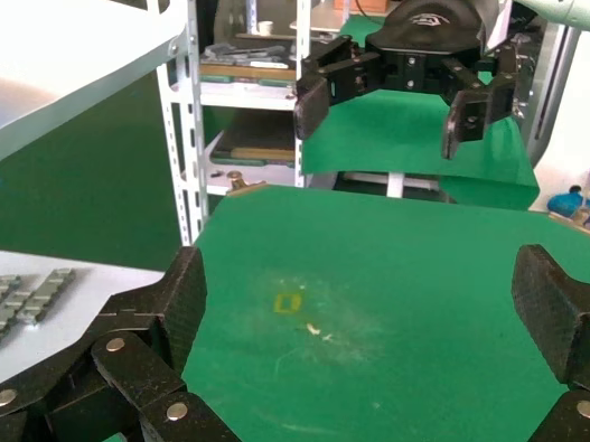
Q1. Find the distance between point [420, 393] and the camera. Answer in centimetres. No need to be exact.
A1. 48 cm

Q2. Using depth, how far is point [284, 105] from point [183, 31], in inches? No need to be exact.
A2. 38 in

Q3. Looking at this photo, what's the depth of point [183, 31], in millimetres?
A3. 589 mm

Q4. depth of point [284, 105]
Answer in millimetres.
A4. 1550 mm

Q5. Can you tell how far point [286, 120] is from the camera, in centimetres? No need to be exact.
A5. 203 cm

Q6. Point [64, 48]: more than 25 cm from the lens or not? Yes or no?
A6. yes

